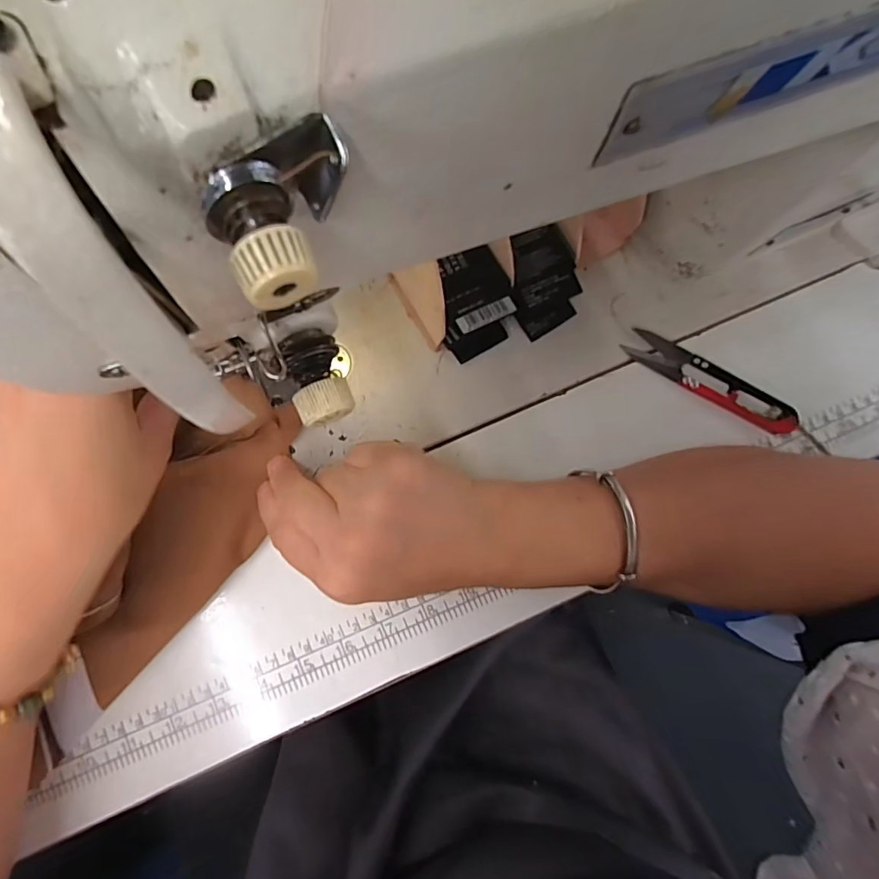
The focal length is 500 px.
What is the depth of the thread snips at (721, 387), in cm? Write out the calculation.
Edge pixels: (622, 345), (789, 434)
True size ≈ 11.5 cm
Apparent size = √((789 − 622)² + (434 − 345)²) = 189 px
Distance = focal length × true size ÷ apparent size = 500 × 11.5 ÷ 189 = 30.4 cm
